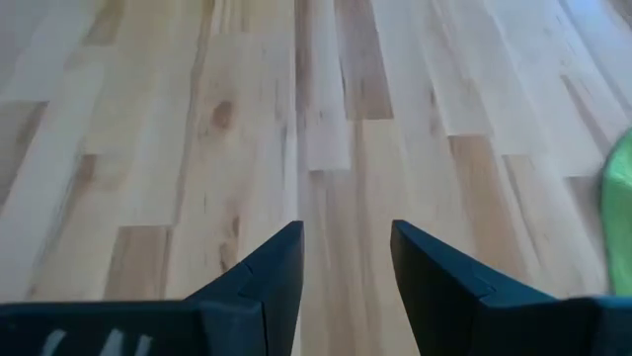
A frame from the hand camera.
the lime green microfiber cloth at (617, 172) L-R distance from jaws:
Right by 241 mm
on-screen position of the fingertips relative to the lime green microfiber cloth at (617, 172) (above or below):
Below
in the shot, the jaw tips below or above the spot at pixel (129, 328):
Above
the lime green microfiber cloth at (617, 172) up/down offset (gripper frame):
Down by 33 mm
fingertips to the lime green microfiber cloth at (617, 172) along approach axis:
158 mm
